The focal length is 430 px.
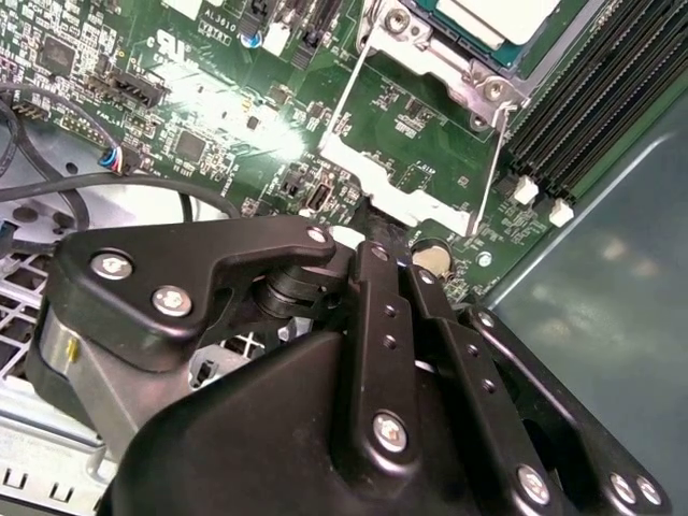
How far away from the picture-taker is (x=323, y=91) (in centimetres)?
17.2

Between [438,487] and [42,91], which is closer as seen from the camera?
[438,487]

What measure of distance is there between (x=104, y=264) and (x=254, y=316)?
4.2 centimetres

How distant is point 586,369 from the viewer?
0.565 feet

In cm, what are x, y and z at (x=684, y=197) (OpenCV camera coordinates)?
(12.3, -2.1, 15.2)

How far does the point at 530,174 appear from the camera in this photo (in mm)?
180

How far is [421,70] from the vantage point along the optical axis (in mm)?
159

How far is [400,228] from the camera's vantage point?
0.160 metres

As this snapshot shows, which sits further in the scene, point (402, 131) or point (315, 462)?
point (402, 131)

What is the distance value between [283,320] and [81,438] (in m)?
0.116

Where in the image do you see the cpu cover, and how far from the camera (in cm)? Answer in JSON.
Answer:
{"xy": [402, 199], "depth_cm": 18.5}

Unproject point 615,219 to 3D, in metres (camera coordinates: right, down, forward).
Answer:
(0.113, -0.015, 0.175)

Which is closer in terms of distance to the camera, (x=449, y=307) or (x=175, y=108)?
(x=449, y=307)

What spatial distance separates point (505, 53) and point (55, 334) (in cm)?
16.6

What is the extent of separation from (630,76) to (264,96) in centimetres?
14.4

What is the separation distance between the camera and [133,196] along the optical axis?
0.697ft

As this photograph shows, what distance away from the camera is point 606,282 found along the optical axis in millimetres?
166

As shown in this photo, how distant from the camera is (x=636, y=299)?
15.7cm
